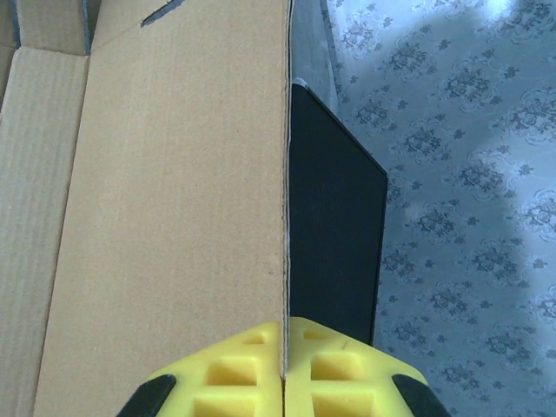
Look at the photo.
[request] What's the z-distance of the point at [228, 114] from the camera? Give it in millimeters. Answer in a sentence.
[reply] It's roughly 134 millimeters from the lens.
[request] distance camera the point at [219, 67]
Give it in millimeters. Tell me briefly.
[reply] Close to 143 millimeters.
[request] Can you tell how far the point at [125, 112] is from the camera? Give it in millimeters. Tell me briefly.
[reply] Maybe 172 millimeters.
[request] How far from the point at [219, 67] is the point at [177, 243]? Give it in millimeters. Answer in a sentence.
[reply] That's roughly 76 millimeters.
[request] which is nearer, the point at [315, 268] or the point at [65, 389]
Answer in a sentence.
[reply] The point at [65, 389] sits closer.
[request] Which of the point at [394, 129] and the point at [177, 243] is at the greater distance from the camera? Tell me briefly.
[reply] Farther: the point at [394, 129]
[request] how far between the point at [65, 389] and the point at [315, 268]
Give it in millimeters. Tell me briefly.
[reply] Estimated: 200 millimeters.
